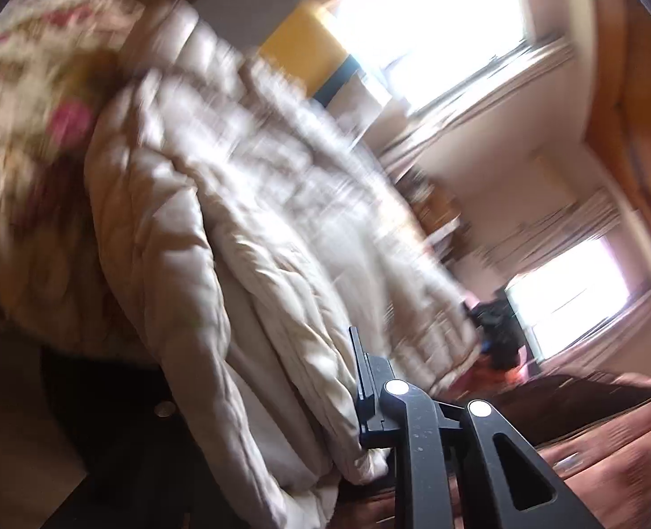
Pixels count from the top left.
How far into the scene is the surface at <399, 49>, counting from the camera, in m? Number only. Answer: 1.37
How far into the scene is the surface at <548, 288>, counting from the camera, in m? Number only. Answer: 2.25
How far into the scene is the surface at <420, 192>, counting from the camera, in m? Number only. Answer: 2.30
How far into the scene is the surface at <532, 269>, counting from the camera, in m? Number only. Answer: 2.39
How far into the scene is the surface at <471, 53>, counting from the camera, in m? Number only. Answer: 1.41
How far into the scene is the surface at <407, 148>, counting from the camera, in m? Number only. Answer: 1.87
